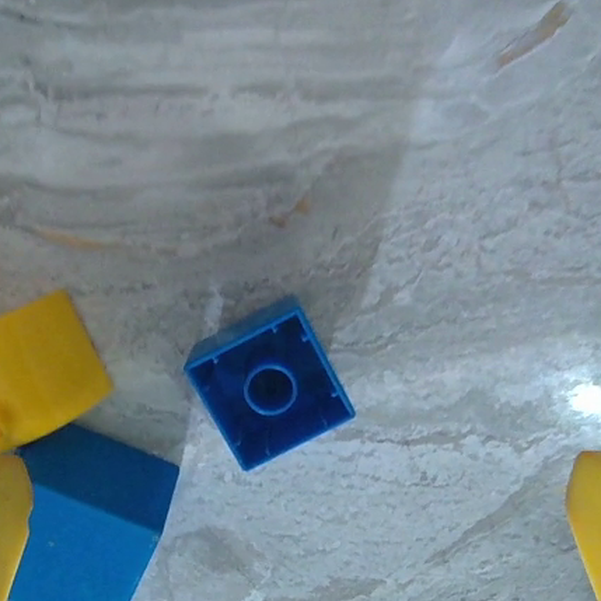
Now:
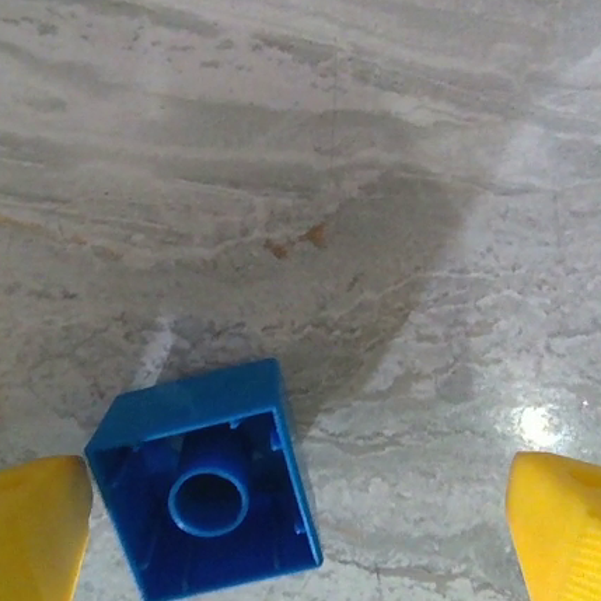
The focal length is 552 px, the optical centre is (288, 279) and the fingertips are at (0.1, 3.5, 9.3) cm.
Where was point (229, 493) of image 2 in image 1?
[283, 382]
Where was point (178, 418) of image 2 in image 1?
[239, 338]
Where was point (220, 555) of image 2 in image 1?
[287, 426]
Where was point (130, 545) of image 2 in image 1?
[225, 429]
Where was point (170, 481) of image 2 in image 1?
[242, 382]
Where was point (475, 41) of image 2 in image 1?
[373, 57]
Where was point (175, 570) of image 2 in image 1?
[259, 443]
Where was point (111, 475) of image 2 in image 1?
[204, 383]
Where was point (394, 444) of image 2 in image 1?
[393, 342]
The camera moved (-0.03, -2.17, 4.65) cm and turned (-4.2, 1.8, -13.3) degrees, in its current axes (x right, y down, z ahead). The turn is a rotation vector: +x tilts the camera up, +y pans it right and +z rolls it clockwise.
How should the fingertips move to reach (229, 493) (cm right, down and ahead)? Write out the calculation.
Same point in image 1: (283, 382)
Lens distortion: small
With the camera's turn undone = (283, 382) rotated by (4.2, -1.8, 13.3) degrees = (247, 335)
Shift in y = 335 − 493 = -158 px
Pixels from centre = 335 − 279 = 56 px
Depth = (focal length × move down − pixels from centre × move ahead) ÷ shift = (552 × (-2.17) − 56 × 4.65) ÷ (-158) = (-1197.84 − 260.4) ÷ (-158) = -1458.24 ÷ (-158) = 9.2 cm
Right of the camera = (x − centre x) × depth ÷ focal length = (229 − 288) × 9.2 ÷ 552 = -1.0 cm
Down from the camera = (y − centre y) × depth ÷ focal length = (493 − 279) × 9.2 ÷ 552 = 3.6 cm
Offset = (right, down, depth) − fingertips = (-1.0, 3.6, 9.2) − (0.1, 3.5, 9.3) = (-1.1, 0.1, -0.1) cm
Would closing now pinch that exact spot? yes
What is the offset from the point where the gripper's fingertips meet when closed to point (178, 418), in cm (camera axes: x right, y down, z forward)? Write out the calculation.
Same point in image 1: (239, 338)
Lens distortion: small
With the camera's turn undone = (239, 338) rotated by (4.2, -1.8, 13.3) degrees = (214, 283)
Shift in y = 283 − 418 = -135 px
Pixels from centre = 283 − 279 = 4 px
Depth = (focal length × move down − pixels from centre × move ahead) ÷ shift = (552 × (-2.17) − 4 × 4.65) ÷ (-135) = (-1197.84 − 18.6) ÷ (-135) = -1216.44 ÷ (-135) = 9.0 cm
Right of the camera = (x − centre x) × depth ÷ focal length = (178 − 288) × 9.0 ÷ 552 = -1.8 cm
Down from the camera = (y − centre y) × depth ÷ focal length = (418 − 279) × 9.0 ÷ 552 = 2.3 cm
Offset = (right, down, depth) − fingertips = (-1.8, 2.3, 9.0) − (0.1, 3.5, 9.3) = (-1.9, -1.2, -0.3) cm
Would closing now pinch that exact spot? maybe
